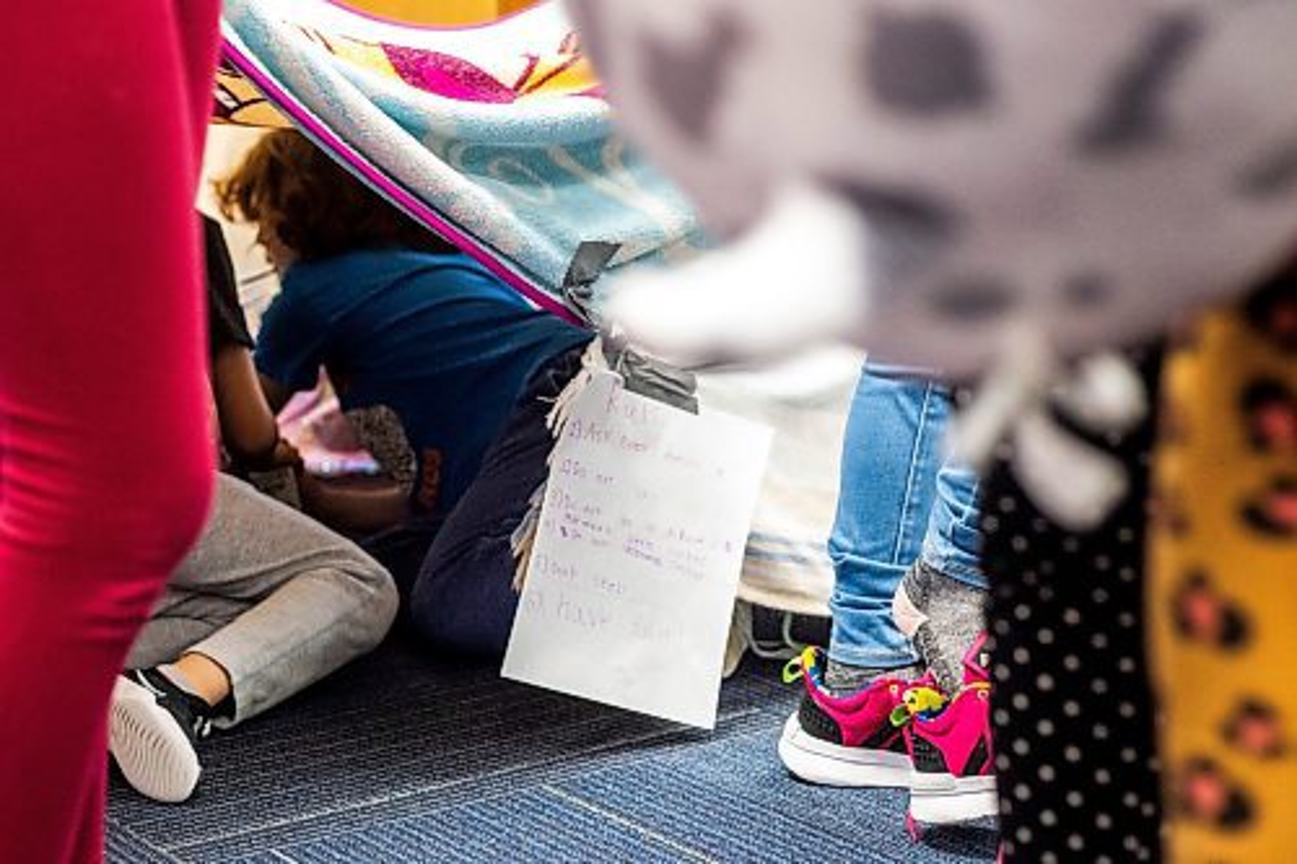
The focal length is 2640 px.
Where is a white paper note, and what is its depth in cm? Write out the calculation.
Position in the image: (639, 556)
Opposite edges: (610, 704), (667, 408)
Apparent span = √((667 − 610)² + (704 − 408)²) = 301 px
Physical span ≈ 27.0 cm
Distance = focal length × physical span / apparent span = 2640 × 27.0 / 301 = 236.8 cm
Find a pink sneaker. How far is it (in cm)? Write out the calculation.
Position in the image: (955, 753)
Opposite edges: (942, 823), (979, 636)
Apparent span = √((979 − 942)² + (823 − 636)²) = 191 px
Physical span ≈ 14.9 cm
Distance = focal length × physical span / apparent span = 2640 × 14.9 / 191 = 205.9 cm
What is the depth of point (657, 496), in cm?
236.4
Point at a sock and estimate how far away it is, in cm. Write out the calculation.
Position in the image: (940, 621)
Opposite edges: (919, 561), (958, 688)
Apparent span = √((958 − 919)² + (688 − 561)²) = 133 px
Physical span ≈ 10.6 cm
Distance = focal length × physical span / apparent span = 2640 × 10.6 / 133 = 210.4 cm
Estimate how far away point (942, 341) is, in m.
1.127
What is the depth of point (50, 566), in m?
1.490
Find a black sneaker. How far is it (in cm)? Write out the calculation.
Position in the image: (156, 735)
Opposite edges: (141, 670), (175, 803)
Apparent span = √((175 − 141)² + (803 − 670)²) = 137 px
Physical span ≈ 11.2 cm
Distance = focal length × physical span / apparent span = 2640 × 11.2 / 137 = 215.8 cm
